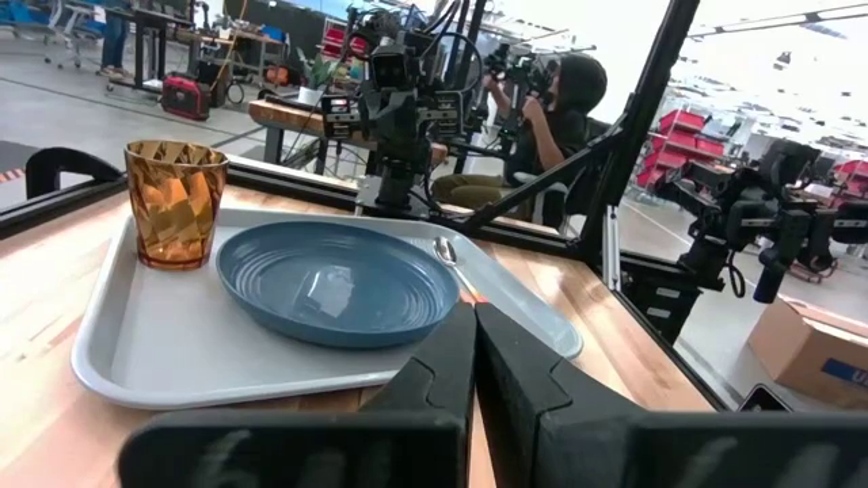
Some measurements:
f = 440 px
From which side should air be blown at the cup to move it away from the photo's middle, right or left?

right

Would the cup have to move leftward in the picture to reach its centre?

no

